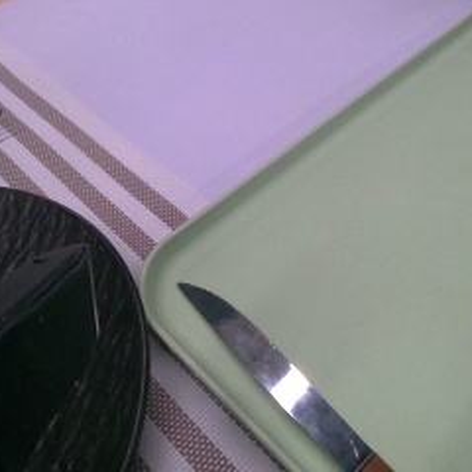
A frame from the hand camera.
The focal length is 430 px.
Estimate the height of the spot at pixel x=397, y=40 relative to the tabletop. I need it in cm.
Its height is 0.0 centimeters.
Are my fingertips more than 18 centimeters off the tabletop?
no
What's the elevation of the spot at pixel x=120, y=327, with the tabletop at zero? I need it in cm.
Its height is 2.0 centimeters.
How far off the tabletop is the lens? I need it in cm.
The camera is at 17.9 centimeters.
